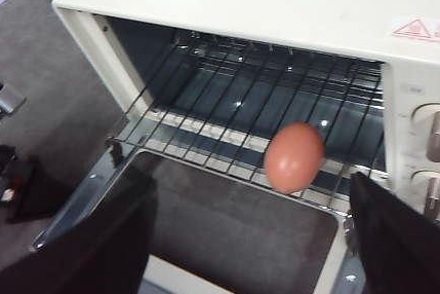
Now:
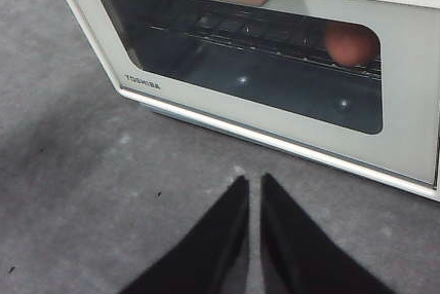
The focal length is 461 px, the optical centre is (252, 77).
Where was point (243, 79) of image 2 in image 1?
[237, 104]
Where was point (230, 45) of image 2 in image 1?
[225, 74]
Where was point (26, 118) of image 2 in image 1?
[53, 147]
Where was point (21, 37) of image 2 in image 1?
[34, 67]
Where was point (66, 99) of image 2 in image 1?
[85, 126]
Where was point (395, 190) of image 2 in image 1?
hidden
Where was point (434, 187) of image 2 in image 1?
hidden
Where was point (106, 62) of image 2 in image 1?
[122, 100]
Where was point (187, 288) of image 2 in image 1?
on the gripper
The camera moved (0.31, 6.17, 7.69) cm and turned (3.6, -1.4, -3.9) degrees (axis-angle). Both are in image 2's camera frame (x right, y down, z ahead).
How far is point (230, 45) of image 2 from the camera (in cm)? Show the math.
Same point in image 1: (225, 74)
Lens distortion: small
With the camera's turn undone = (225, 74) rotated by (-3.6, 1.4, 3.9) degrees = (236, 102)
Parallax in y = 102 − 45 = 57 px
Pixels from centre = 102 − 77 = 25 px
Depth = (focal length × move down − pixels from centre × move ahead) ÷ parallax = (461 × 6.17 − 25 × 7.69) ÷ 57 = (2844.37 − 192.25) ÷ 57 = 2652.12 ÷ 57 = 46.5 cm
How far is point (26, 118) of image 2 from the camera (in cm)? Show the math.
Same point in image 1: (53, 147)
Lens distortion: small
With the camera's turn undone = (53, 147) rotated by (-3.6, 1.4, 3.9) degrees = (59, 163)
Parallax in y = 163 − 118 = 45 px
Pixels from centre = 163 − 77 = 86 px
Depth = (focal length × move down − pixels from centre × move ahead) ÷ parallax = (461 × 6.17 − 86 × 7.69) ÷ 45 = (2844.37 − 661.34) ÷ 45 = 2183.03 ÷ 45 = 48.5 cm
